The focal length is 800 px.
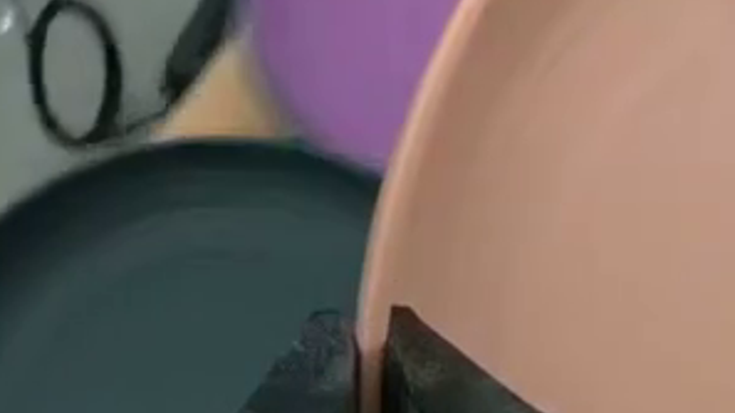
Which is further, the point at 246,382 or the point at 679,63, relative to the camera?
the point at 246,382

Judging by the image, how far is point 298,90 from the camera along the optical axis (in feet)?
1.015

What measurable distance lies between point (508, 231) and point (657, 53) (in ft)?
0.120

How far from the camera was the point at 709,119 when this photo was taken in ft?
0.433

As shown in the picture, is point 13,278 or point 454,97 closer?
point 454,97

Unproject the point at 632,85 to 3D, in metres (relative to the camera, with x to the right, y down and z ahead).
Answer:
(0.040, -0.018, 0.127)

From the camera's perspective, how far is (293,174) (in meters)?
0.290

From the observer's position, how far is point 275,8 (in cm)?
32.4

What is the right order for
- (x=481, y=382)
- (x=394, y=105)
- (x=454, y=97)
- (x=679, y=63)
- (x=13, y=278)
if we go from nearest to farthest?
(x=481, y=382), (x=454, y=97), (x=679, y=63), (x=13, y=278), (x=394, y=105)

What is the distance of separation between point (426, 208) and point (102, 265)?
0.193m

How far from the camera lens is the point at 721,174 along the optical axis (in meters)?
0.134

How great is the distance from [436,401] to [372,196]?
0.698 feet

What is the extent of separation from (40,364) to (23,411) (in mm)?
16

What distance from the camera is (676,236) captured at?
0.132m

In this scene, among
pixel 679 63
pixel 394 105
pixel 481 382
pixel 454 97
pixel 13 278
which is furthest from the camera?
pixel 394 105

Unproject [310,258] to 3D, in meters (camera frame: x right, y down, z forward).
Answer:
(-0.021, 0.019, 0.292)

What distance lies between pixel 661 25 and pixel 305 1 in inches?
8.76

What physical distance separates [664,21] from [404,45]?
0.694ft

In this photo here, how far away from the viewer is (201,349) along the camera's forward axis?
0.278 m

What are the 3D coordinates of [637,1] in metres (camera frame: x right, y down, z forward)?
(0.040, -0.031, 0.126)

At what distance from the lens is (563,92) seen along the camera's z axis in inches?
4.83

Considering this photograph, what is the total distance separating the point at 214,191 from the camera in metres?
0.287

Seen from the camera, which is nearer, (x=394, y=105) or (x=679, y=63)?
(x=679, y=63)
